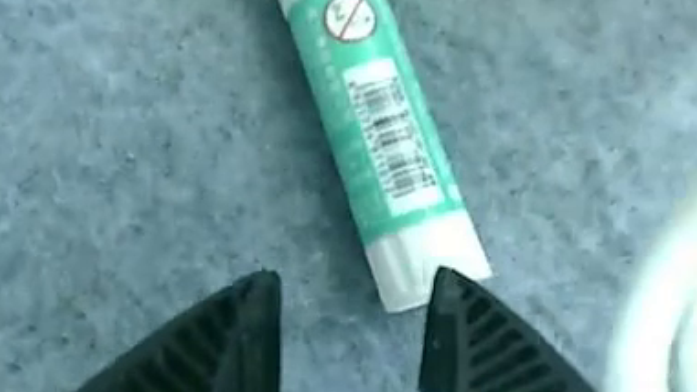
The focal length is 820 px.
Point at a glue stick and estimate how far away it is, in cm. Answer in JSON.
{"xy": [416, 226], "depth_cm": 14.3}
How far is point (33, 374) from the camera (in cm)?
15.0
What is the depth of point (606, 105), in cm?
16.4
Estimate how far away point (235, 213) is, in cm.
15.8
